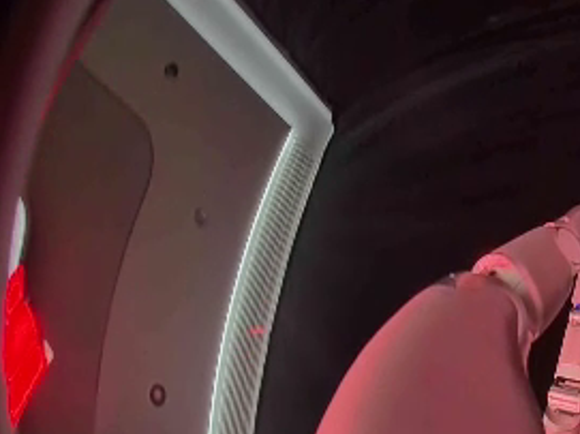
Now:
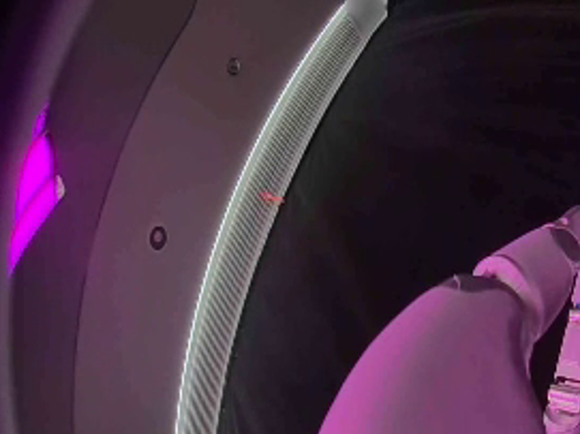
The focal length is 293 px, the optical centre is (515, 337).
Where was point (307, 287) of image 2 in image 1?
[309, 407]
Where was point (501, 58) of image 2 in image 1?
[445, 129]
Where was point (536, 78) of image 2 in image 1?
[480, 134]
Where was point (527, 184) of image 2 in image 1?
[495, 236]
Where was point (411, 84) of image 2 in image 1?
[369, 183]
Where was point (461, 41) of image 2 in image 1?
[405, 128]
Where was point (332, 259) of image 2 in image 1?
[328, 373]
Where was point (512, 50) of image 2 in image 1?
[453, 117]
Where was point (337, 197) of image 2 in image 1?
[321, 313]
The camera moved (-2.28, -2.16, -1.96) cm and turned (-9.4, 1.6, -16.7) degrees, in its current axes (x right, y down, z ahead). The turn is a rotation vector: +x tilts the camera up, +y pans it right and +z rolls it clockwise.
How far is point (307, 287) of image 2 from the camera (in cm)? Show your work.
In image 1: (309, 407)
Lens distortion: too large to triangulate
Depth ≈ 87.7 cm
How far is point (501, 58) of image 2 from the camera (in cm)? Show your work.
In image 1: (445, 129)
Lens distortion: too large to triangulate
Depth ≈ 83.0 cm
